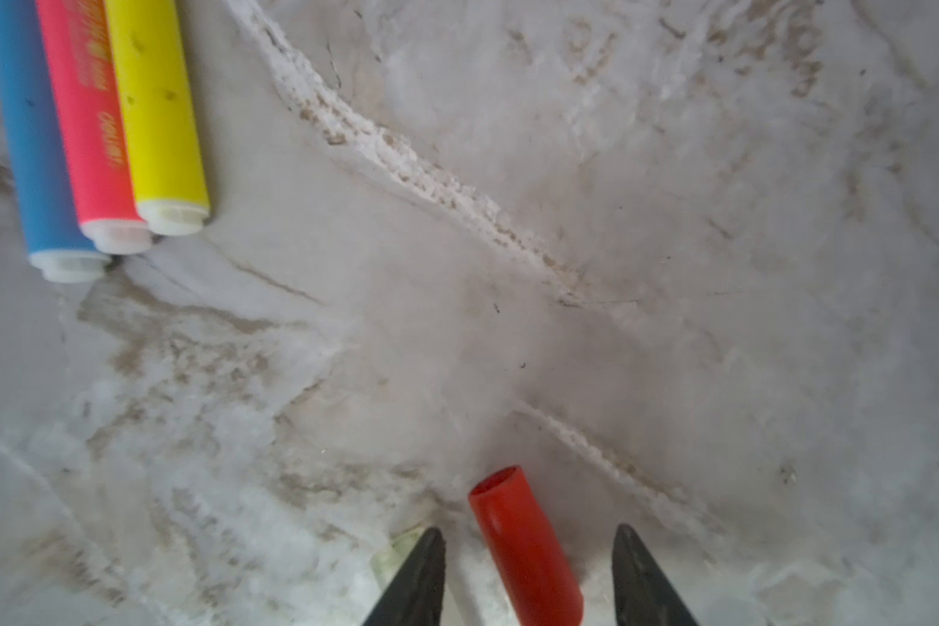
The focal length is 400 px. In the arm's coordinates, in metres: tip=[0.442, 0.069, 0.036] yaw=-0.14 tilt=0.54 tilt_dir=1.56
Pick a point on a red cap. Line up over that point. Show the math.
Red cap: at (543, 589)
Where the gripper would land: (525, 538)
Gap right in the picture ≈ 0.005 m
Gap up in the picture ≈ -0.010 m
Picture right, in the arm's axes = (cos(yaw), sin(yaw)) = (cos(-0.14), sin(-0.14)) = (0.990, -0.140)
Picture up, in the arm's axes = (-sin(yaw), cos(yaw)) = (0.140, 0.990)
Move = gap right × picture right + gap up × picture up = 0.005 × (0.990, -0.140) + (-0.010) × (0.140, 0.990) = (0.004, -0.011) m
New position = tip + move = (0.442, 0.069) + (0.004, -0.011) = (0.446, 0.058) m
Length of the move = √(0.004² + (-0.011)²) = 0.012 m
Already lined up (within 0.02 m)? 0.012 < 0.02, so yes
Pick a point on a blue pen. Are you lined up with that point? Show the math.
Blue pen: at (66, 256)
Where the gripper would land: (525, 538)
Gap right in the picture ≈ -0.125 m
Gap up in the picture ≈ 0.068 m
Picture right, in the arm's axes = (cos(yaw), sin(yaw)) = (cos(-0.14), sin(-0.14)) = (0.990, -0.140)
Picture up, in the arm's axes = (-sin(yaw), cos(yaw)) = (0.140, 0.990)
Move = gap right × picture right + gap up × picture up = -0.125 × (0.990, -0.140) + 0.068 × (0.140, 0.990) = (-0.114, 0.085) m
New position = tip + move = (0.442, 0.069) + (-0.114, 0.085) = (0.328, 0.154) m
Length of the move = √((-0.114)² + 0.085²) = 0.142 m
Lined up (within 0.02 m)? 0.142 ≥ 0.02, so no
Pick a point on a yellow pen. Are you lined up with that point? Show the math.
Yellow pen: at (161, 137)
Where the gripper would land: (525, 538)
Gap right in the picture ≈ -0.097 m
Gap up in the picture ≈ 0.097 m
Picture right, in the arm's axes = (cos(yaw), sin(yaw)) = (cos(-0.14), sin(-0.14)) = (0.990, -0.140)
Picture up, in the arm's axes = (-sin(yaw), cos(yaw)) = (0.140, 0.990)
Move = gap right × picture right + gap up × picture up = -0.097 × (0.990, -0.140) + 0.097 × (0.140, 0.990) = (-0.082, 0.110) m
New position = tip + move = (0.442, 0.069) + (-0.082, 0.110) = (0.360, 0.179) m
Length of the move = √((-0.082)² + 0.110²) = 0.137 m
Lined up (within 0.02 m)? 0.137 ≥ 0.02, so no
